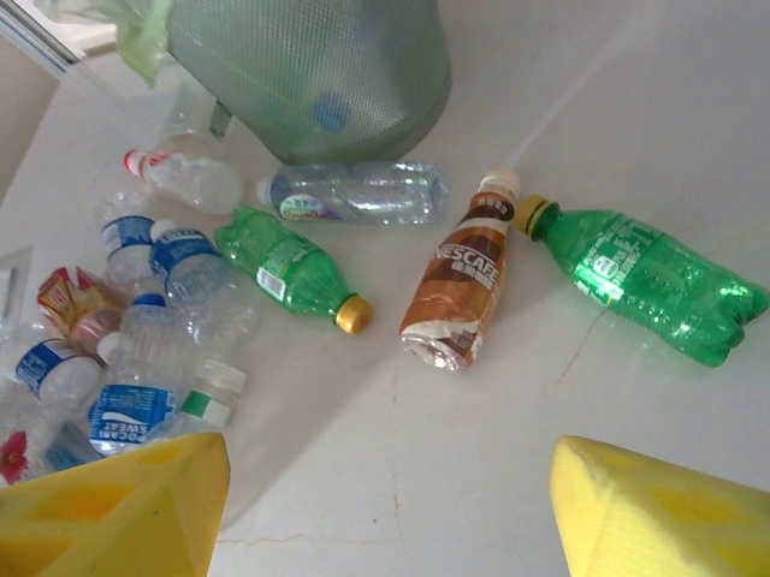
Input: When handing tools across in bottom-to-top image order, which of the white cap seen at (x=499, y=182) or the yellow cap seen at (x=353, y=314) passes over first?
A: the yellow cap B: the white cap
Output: A
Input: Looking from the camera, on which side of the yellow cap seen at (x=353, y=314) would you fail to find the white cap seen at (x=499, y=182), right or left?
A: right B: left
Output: B
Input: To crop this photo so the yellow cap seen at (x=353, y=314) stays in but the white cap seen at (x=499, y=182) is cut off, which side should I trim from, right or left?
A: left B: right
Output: B
